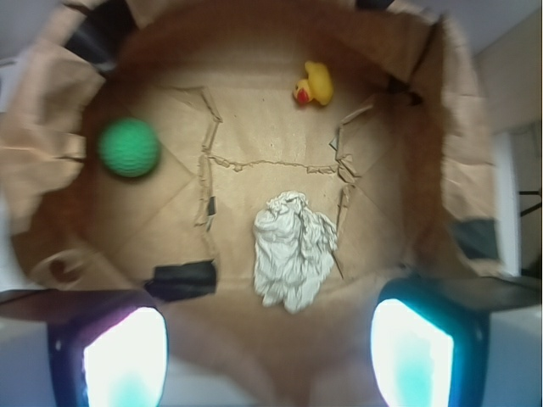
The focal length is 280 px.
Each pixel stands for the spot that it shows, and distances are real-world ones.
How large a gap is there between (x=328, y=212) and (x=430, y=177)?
8.6 centimetres

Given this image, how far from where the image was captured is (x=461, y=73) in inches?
4.77

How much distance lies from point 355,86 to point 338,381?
24.2 cm

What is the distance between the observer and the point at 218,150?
225 mm

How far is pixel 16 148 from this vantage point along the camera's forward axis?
0.402 ft

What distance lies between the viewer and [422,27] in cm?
12.6

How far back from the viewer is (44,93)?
12.3cm

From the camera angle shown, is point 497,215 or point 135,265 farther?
point 135,265

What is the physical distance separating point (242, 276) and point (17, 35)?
0.280m

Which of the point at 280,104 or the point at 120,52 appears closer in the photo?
the point at 120,52

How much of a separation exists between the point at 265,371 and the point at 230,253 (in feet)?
0.318

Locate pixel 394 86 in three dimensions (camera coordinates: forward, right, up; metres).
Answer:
(0.225, 0.113, 0.100)

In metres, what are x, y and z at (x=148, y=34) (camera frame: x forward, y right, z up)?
(0.189, -0.077, 0.122)

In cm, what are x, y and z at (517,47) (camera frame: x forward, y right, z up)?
(18.9, 20.4, 12.6)

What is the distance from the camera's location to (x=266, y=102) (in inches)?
9.07

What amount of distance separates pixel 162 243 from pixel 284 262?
0.095 meters

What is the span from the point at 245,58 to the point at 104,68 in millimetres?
125

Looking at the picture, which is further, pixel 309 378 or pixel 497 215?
pixel 309 378

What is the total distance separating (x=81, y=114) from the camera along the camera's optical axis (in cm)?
21.5

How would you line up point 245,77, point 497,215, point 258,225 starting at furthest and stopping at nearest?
point 245,77, point 258,225, point 497,215

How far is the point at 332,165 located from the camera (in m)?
0.230

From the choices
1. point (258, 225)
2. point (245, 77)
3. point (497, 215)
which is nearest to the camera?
point (497, 215)

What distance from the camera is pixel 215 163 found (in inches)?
8.82
